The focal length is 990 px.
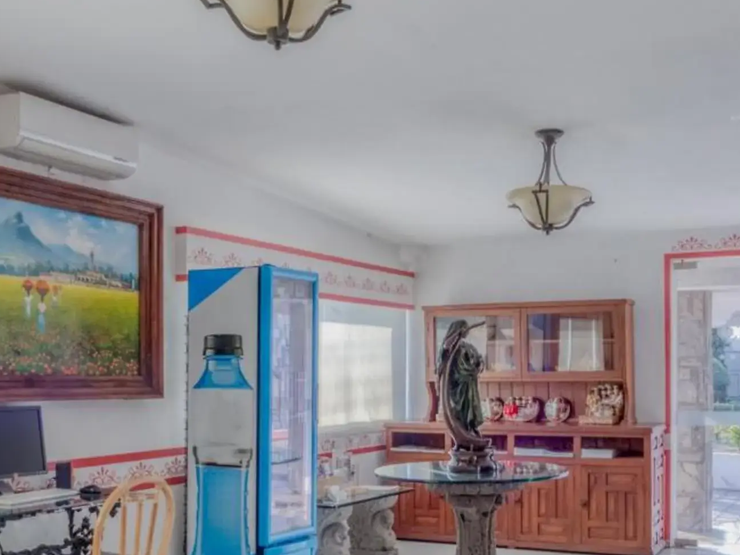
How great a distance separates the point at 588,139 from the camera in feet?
18.9

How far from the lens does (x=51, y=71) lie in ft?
15.3

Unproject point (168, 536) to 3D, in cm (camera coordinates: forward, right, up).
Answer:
(428, -90, -115)

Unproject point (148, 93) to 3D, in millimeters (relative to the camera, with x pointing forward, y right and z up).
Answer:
(4980, -1096, 894)

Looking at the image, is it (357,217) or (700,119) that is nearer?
(700,119)

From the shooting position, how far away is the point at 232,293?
5770mm

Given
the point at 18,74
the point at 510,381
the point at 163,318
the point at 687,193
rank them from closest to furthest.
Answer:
the point at 18,74
the point at 163,318
the point at 687,193
the point at 510,381

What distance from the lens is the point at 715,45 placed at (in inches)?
169

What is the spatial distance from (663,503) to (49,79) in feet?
19.0

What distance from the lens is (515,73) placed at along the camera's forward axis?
15.3ft

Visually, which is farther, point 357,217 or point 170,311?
point 357,217

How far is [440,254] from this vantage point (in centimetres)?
928

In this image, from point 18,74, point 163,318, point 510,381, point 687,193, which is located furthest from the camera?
point 510,381

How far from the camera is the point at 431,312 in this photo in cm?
893

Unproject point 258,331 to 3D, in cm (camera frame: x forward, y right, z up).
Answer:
(565, -64, -32)

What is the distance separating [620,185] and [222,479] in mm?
3345

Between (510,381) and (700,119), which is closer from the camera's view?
(700,119)

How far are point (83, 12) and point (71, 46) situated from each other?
41cm

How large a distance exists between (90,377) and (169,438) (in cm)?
81

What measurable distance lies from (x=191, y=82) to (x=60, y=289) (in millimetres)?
1216

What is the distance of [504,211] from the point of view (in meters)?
7.81

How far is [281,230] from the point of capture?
711cm

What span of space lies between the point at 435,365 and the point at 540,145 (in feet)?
11.1
